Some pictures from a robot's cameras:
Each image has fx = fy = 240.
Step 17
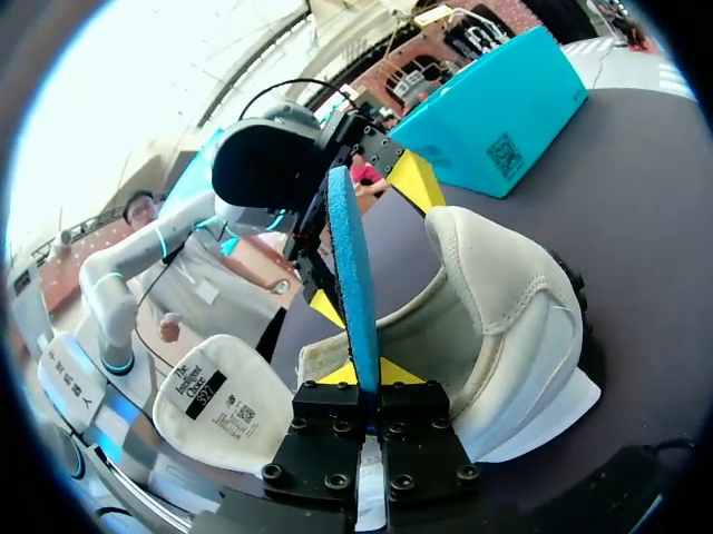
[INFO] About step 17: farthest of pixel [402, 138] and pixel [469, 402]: pixel [402, 138]
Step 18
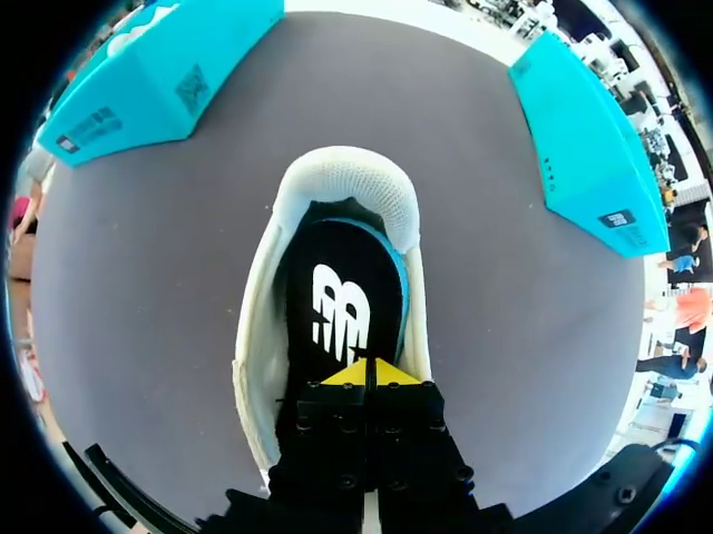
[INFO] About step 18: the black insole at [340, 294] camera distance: 0.10 meters
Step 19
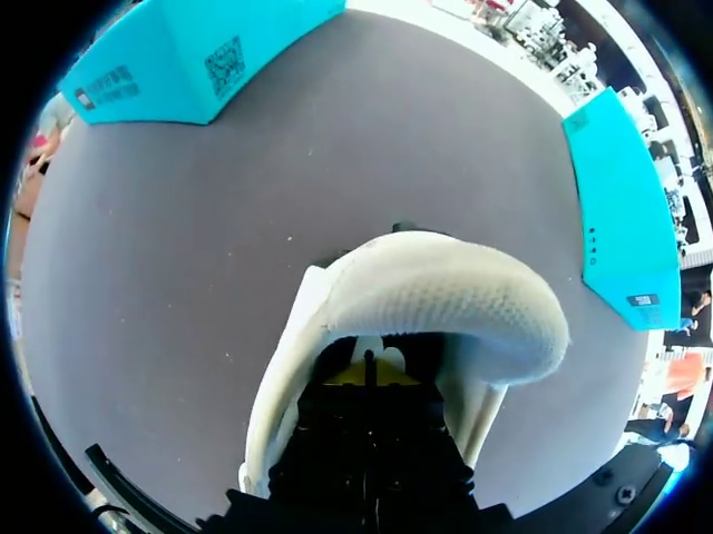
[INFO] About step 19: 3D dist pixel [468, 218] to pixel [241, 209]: 0.16 meters
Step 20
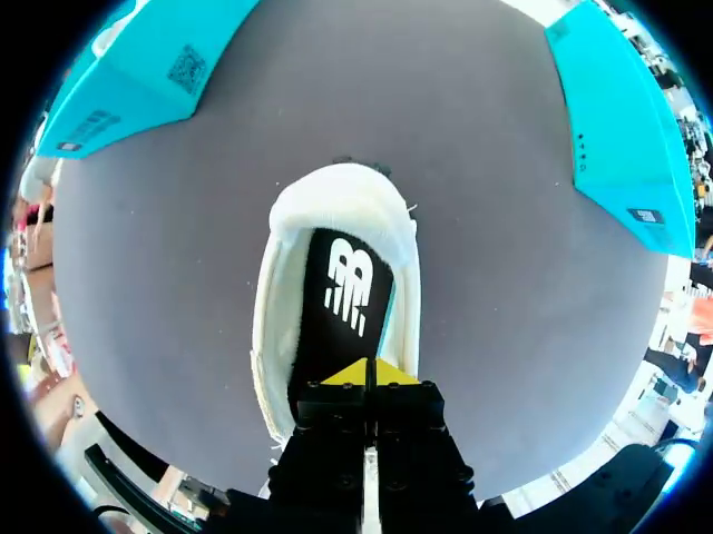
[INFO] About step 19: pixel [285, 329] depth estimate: 0.13 meters
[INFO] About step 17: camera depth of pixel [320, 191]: 0.17 meters
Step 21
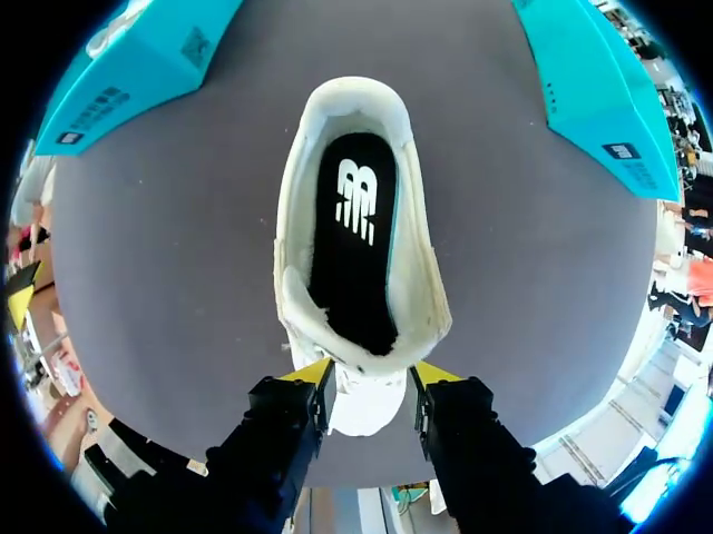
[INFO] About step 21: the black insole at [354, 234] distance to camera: 0.17 meters
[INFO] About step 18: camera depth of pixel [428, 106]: 0.20 meters
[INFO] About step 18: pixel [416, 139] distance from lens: 0.20 meters
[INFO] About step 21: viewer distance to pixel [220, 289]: 0.20 meters
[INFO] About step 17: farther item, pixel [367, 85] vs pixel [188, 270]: pixel [367, 85]
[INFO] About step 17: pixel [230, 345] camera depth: 0.12 meters
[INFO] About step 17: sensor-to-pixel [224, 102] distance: 3.70 meters
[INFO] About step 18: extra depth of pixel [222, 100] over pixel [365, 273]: 0.07 meters
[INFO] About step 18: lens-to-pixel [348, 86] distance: 0.19 meters
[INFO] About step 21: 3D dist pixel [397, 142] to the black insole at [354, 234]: 0.08 meters
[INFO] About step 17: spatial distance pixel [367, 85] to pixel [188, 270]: 6.69 meters
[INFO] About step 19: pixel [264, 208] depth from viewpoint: 0.14 meters
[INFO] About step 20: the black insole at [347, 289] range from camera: 0.15 meters
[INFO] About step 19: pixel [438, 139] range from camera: 0.17 meters
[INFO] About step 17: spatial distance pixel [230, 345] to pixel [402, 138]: 0.40 meters
